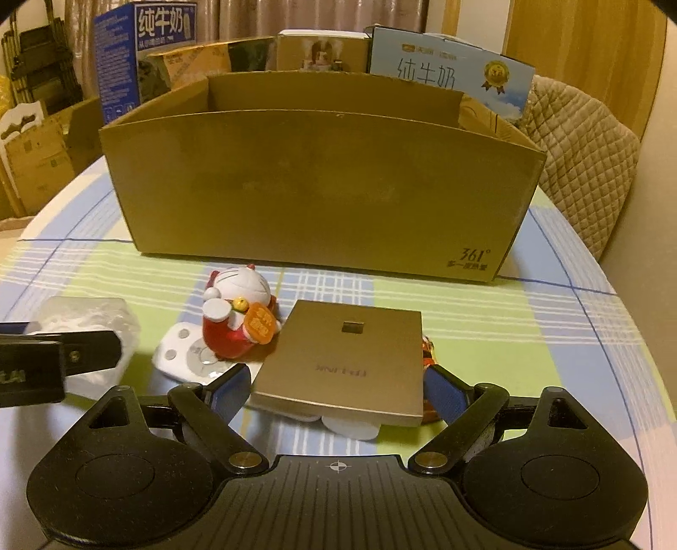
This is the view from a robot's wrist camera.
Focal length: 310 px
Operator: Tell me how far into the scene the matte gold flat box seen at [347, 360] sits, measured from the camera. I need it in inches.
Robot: About 6.6 in.
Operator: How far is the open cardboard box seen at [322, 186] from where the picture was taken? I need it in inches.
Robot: About 7.9 in.
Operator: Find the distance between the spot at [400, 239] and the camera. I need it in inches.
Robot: About 9.1 in.
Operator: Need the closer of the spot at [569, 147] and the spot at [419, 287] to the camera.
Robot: The spot at [419, 287].
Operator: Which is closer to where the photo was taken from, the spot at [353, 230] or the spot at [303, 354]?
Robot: The spot at [303, 354].
